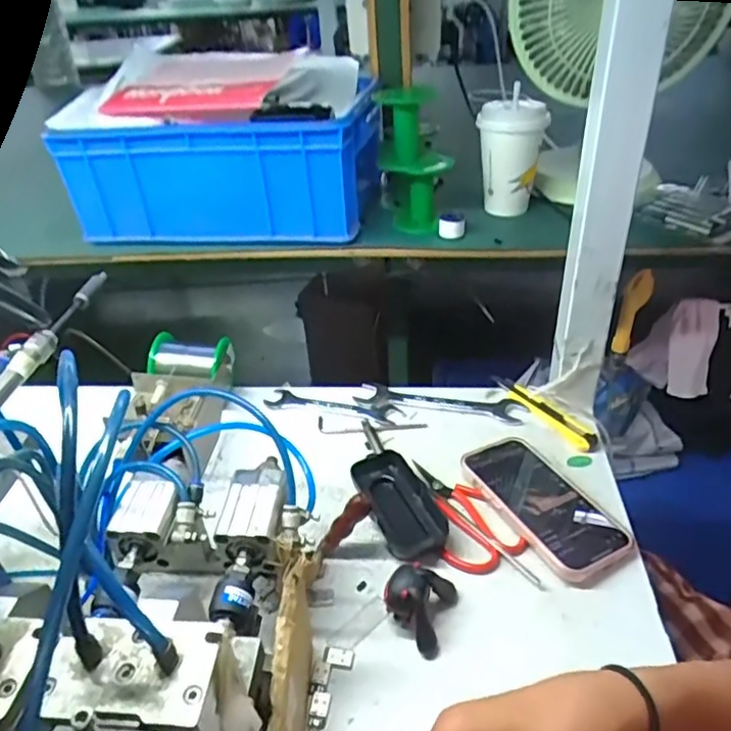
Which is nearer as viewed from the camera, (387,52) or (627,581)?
(627,581)

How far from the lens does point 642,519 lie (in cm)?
103.6

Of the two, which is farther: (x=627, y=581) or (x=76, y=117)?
(x=76, y=117)

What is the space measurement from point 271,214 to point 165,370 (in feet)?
0.65

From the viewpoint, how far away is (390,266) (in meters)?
0.72

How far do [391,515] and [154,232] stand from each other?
413 millimetres

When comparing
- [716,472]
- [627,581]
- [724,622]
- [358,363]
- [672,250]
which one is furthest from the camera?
[358,363]

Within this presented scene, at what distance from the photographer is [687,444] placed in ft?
3.44

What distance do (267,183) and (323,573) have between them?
0.39 metres

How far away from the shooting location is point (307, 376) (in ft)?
6.22

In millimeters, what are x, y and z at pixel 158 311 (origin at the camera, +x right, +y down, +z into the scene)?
(-716, -186, 2123)

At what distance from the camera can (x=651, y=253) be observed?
2.127ft

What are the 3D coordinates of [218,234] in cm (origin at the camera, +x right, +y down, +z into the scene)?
(-16.3, -14.6, 68.3)

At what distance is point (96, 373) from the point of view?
4.033 ft

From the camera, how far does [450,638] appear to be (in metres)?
0.45

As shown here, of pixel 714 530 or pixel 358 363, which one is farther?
pixel 358 363

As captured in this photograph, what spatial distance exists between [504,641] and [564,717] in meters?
0.21

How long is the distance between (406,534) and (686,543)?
0.77m

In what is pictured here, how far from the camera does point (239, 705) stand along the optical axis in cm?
27.0

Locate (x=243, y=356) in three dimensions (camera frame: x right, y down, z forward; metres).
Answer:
(-0.407, -0.029, 2.048)

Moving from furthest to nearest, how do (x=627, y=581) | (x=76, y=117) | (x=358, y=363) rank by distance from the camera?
(x=358, y=363)
(x=76, y=117)
(x=627, y=581)

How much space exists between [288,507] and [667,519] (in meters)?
0.84

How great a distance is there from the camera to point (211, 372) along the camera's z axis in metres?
0.63
